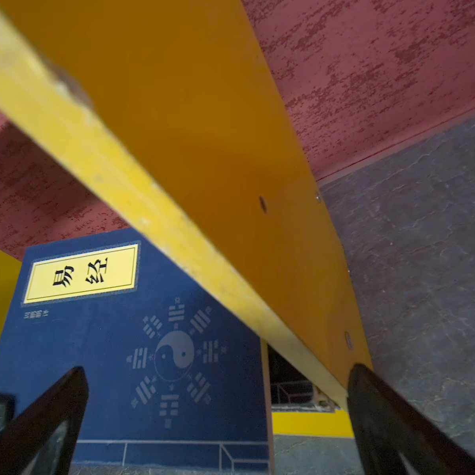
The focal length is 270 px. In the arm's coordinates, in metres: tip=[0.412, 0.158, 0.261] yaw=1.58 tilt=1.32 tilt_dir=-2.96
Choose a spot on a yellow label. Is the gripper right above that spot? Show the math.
Yellow label: pixel (100, 271)
Where the gripper would land: (259, 410)
Offset right in the image: about -0.091 m
Offset up in the image: about 0.085 m
Image right, in the arm's axes = (cos(yaw), sin(yaw)) = (cos(1.58), sin(1.58)) = (-0.009, 1.000)
Image up, in the arm's axes = (-sin(yaw), cos(yaw)) = (-1.000, -0.009)
Move = offset right * image right + offset up * image up = -0.091 * (-0.009, 1.000) + 0.085 * (-1.000, -0.009) = (-0.084, -0.092) m
Goal = tip + move = (0.412, 0.158) + (-0.084, -0.092) = (0.328, 0.066) m
Distance to move = sqrt((-0.084)^2 + (-0.092)^2) = 0.125 m
Lined up (within 0.02 m)? 0.125 >= 0.02, so no
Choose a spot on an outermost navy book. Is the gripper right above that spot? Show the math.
Outermost navy book: pixel (108, 310)
Where the gripper would land: (259, 410)
Offset right in the image: about -0.084 m
Offset up in the image: about 0.058 m
Image right, in the arm's axes = (cos(yaw), sin(yaw)) = (cos(1.58), sin(1.58)) = (-0.009, 1.000)
Image up, in the arm's axes = (-sin(yaw), cos(yaw)) = (-1.000, -0.009)
Move = offset right * image right + offset up * image up = -0.084 * (-0.009, 1.000) + 0.058 * (-1.000, -0.009) = (-0.057, -0.085) m
Goal = tip + move = (0.412, 0.158) + (-0.057, -0.085) = (0.355, 0.073) m
Distance to move = sqrt((-0.057)^2 + (-0.085)^2) = 0.102 m
Lined up (within 0.02 m)? 0.102 >= 0.02, so no
